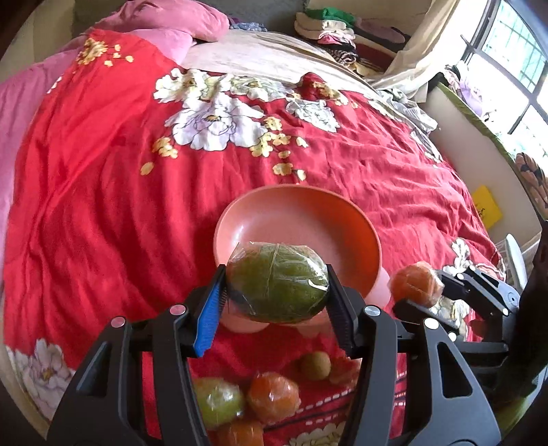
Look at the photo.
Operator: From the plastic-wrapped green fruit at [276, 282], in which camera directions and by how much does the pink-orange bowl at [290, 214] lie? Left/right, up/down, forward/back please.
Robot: 0.015 m right, 0.033 m up, 0.121 m forward.
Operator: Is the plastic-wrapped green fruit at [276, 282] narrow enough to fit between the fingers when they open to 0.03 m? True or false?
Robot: False.
